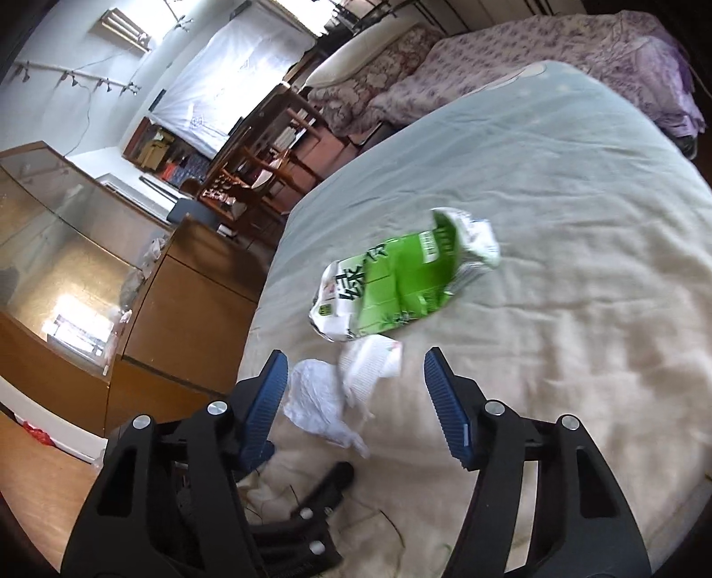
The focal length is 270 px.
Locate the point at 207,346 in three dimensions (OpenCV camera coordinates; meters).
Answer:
(-0.488, 0.203, 0.782)

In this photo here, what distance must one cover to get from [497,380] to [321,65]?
163.1 cm

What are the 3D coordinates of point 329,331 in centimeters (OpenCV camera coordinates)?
(-1.7, 2.9, 16.7)

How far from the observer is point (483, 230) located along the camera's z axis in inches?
5.37

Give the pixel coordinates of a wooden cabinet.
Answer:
[187, 303]

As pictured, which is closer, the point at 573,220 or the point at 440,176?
the point at 573,220

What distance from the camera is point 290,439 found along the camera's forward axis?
0.19 meters

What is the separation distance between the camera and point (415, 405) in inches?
5.52

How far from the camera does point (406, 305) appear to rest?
15.0 cm

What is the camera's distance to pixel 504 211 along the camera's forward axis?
0.514ft

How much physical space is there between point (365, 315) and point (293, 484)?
0.15 metres

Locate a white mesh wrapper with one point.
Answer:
(374, 363)

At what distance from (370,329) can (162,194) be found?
3.62 metres

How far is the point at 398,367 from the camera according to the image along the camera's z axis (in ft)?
0.52

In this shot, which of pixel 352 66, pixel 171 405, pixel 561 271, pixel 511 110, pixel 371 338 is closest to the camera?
pixel 561 271

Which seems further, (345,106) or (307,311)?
(345,106)

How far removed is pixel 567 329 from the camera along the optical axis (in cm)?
10.2

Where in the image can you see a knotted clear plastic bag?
[318, 403]

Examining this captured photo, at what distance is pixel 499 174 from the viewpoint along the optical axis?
0.560 ft

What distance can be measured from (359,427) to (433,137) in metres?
0.27
